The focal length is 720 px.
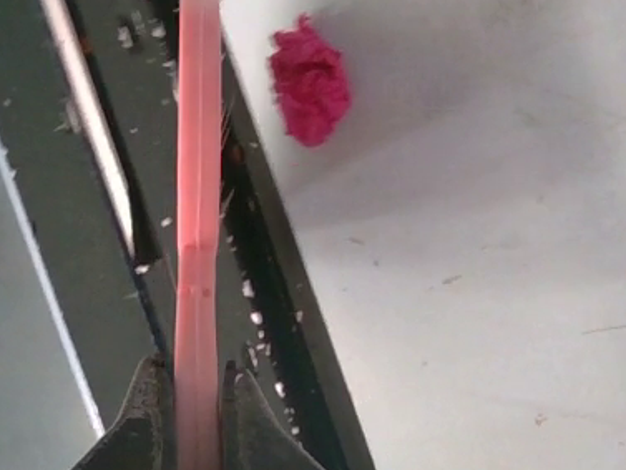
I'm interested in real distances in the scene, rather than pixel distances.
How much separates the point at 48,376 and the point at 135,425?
1.010 feet

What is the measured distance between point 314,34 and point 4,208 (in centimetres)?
20.4

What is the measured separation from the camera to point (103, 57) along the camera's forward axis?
0.32 metres

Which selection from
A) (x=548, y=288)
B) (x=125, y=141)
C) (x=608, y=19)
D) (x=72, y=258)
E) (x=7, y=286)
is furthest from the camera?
(x=7, y=286)

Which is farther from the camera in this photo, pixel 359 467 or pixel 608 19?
pixel 359 467

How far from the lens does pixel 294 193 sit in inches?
11.59

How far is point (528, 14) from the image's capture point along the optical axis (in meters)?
0.24

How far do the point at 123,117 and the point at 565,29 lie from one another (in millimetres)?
185

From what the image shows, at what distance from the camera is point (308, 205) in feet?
0.96

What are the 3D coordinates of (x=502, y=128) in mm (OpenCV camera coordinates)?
(62, -35, 254)

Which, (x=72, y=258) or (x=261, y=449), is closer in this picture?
(x=261, y=449)

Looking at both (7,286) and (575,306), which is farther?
(7,286)

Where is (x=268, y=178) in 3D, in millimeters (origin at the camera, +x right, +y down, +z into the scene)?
(-20, -23, 301)

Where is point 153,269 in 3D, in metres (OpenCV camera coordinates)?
(-0.076, 0.016, 0.334)

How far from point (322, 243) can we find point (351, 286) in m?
0.02

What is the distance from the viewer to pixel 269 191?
301mm

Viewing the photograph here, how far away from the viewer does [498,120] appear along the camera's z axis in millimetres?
254

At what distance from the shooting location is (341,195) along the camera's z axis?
0.28m

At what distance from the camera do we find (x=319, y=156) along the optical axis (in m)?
0.29

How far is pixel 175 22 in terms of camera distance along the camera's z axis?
1.003ft

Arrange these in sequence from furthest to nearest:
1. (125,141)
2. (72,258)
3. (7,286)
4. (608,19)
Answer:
1. (7,286)
2. (72,258)
3. (125,141)
4. (608,19)

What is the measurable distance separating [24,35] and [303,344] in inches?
7.87

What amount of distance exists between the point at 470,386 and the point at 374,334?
41 mm
